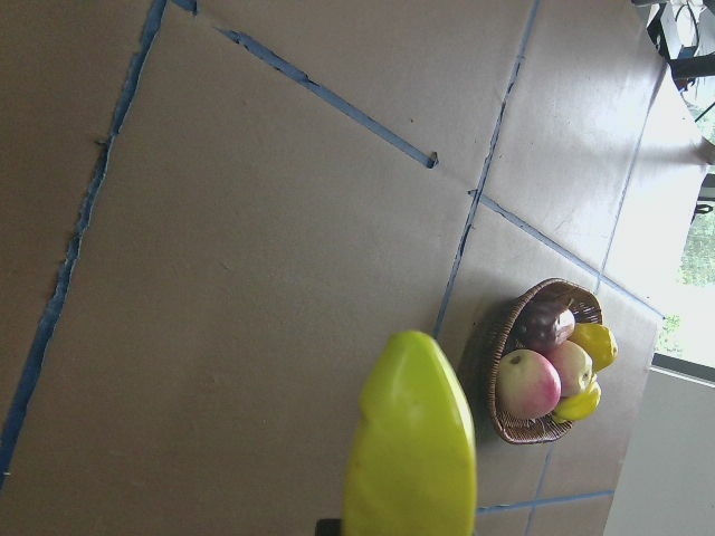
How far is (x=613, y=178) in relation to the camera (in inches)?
33.68

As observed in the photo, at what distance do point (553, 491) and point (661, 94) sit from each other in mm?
734

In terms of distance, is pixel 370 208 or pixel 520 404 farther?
pixel 520 404

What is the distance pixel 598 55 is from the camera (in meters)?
0.750

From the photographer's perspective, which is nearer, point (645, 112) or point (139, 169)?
point (139, 169)

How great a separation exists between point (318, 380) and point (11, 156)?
0.304m

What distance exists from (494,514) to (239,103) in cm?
68.0

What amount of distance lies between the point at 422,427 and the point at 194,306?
310 mm

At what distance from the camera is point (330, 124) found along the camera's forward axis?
451mm

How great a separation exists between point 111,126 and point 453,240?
37.8 centimetres

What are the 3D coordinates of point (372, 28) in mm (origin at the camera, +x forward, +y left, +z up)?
(465, -13, 217)

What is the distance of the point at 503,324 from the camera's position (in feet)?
2.095

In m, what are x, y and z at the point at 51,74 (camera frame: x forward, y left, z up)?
(0.308, 0.182, 0.117)

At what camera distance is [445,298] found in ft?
1.976

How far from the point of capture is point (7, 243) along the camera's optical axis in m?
0.307

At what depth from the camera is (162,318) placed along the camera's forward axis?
0.379 meters

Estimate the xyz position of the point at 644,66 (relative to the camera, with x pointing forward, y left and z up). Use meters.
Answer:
(0.862, -0.476, 0.341)

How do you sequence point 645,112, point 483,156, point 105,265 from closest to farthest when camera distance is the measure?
point 105,265 < point 483,156 < point 645,112

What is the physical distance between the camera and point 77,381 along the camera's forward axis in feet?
1.136

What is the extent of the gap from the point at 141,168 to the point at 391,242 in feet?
0.841

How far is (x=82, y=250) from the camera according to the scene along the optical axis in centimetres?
33.5

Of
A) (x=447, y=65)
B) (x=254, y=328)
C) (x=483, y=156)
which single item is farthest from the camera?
(x=483, y=156)

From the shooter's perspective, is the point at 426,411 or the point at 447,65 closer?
the point at 426,411
